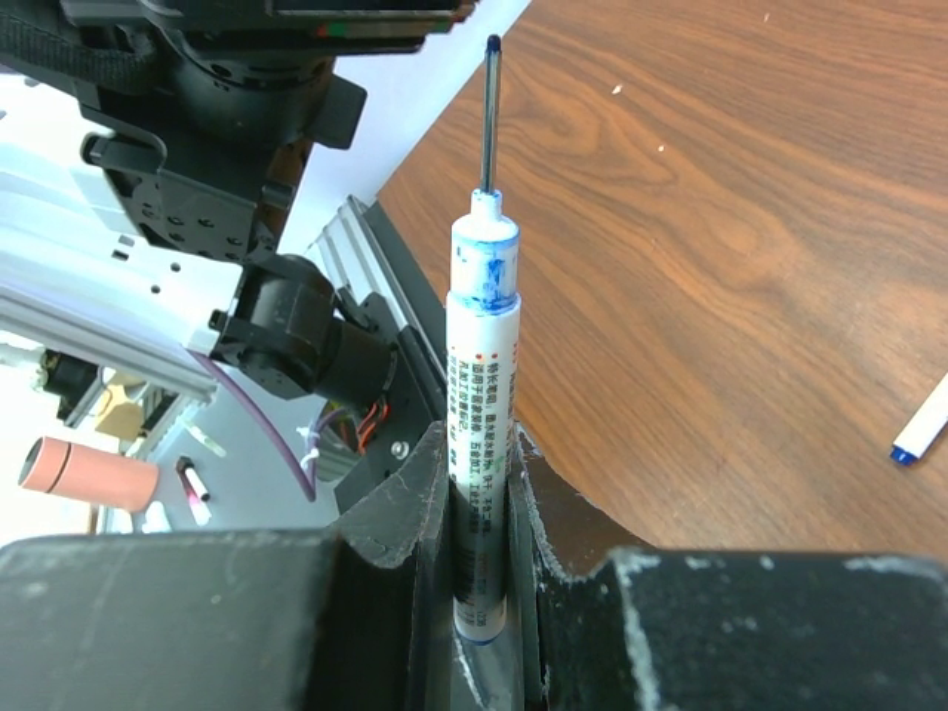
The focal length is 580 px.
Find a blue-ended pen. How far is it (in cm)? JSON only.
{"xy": [482, 371], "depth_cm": 9.0}
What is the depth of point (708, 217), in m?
0.343
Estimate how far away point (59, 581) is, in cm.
3.2
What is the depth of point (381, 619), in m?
0.050
